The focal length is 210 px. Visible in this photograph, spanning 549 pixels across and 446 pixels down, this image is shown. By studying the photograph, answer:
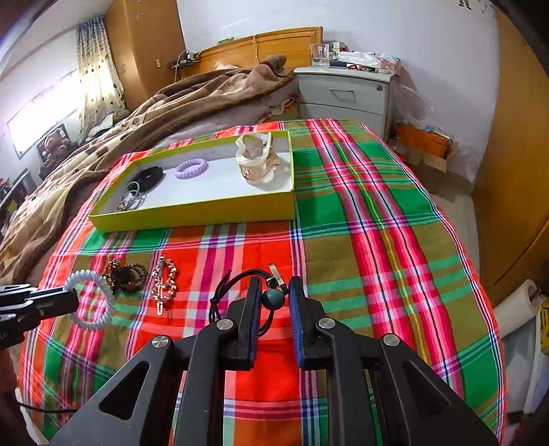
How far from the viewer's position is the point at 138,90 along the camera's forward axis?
140.2 cm

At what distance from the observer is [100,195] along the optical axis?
0.31 metres

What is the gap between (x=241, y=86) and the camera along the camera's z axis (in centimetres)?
88.4

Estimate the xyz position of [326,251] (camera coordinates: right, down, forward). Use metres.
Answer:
(0.045, 0.017, 0.171)

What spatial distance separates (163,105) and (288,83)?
70.6 centimetres

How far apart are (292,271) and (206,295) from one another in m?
0.07

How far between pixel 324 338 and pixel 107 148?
102.8 centimetres

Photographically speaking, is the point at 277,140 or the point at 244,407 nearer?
the point at 244,407

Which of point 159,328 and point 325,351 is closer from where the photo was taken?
point 325,351

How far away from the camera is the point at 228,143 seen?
0.964 ft

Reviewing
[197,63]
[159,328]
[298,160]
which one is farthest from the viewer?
[197,63]

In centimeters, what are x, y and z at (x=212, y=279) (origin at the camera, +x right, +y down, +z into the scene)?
(-5.0, 4.0, 16.7)

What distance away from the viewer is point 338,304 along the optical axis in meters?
0.14

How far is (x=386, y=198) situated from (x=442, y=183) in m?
1.18

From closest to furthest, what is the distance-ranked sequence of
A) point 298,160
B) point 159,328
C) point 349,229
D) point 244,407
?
point 244,407 < point 159,328 < point 349,229 < point 298,160

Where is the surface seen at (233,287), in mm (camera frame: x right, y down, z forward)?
(-31, 44, 160)

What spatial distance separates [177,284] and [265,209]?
0.10 metres

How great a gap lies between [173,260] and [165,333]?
0.07 metres

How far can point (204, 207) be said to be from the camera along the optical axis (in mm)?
189

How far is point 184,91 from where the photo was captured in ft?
3.44

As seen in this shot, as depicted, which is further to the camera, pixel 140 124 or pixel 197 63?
pixel 197 63

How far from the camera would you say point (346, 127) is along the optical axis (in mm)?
345

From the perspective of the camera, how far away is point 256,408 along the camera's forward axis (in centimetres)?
9.6
